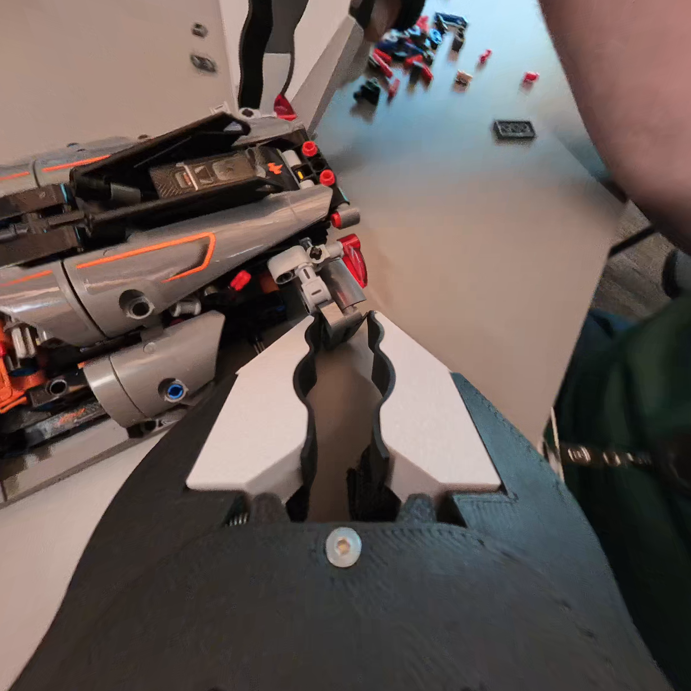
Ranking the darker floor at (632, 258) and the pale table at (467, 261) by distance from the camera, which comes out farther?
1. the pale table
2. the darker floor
2
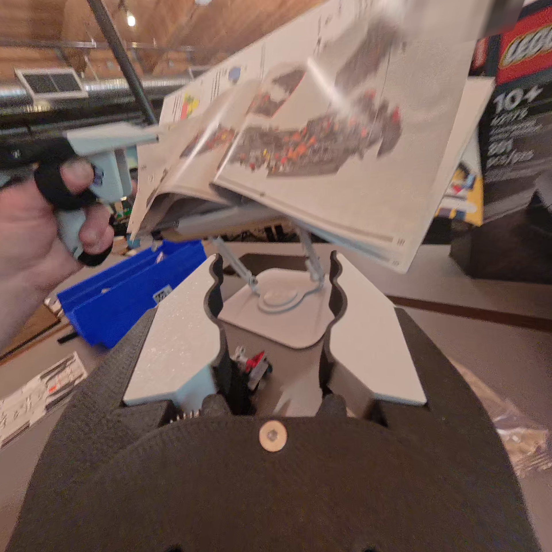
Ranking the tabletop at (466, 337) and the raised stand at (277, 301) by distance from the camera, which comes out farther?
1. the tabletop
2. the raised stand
2
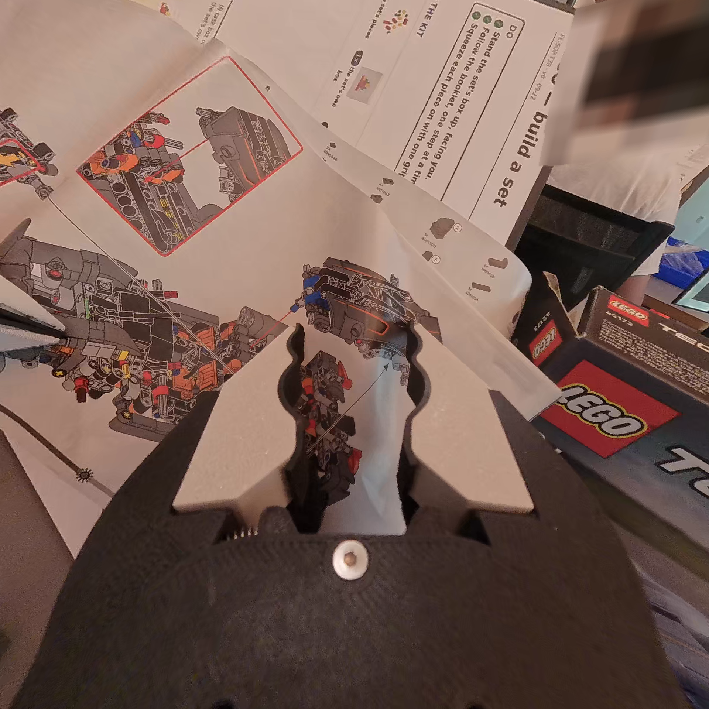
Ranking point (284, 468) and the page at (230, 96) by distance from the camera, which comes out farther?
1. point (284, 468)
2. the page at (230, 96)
2
